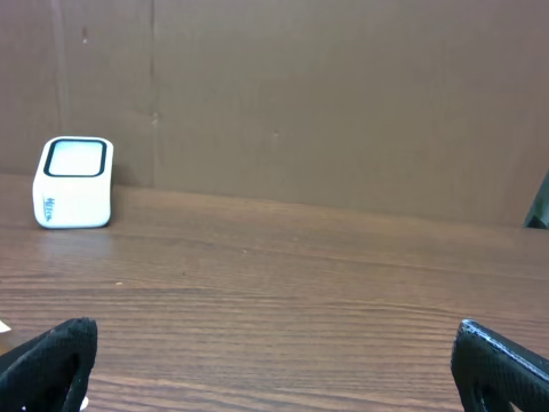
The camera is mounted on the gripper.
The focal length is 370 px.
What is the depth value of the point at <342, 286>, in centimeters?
approx. 44.7 cm

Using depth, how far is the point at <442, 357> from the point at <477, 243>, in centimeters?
approx. 30.7 cm

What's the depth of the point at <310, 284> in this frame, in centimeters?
approx. 44.1 cm

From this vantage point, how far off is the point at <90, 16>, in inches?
approx. 21.2 in

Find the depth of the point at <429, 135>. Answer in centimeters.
approx. 62.3 cm

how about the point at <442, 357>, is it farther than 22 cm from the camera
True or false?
true

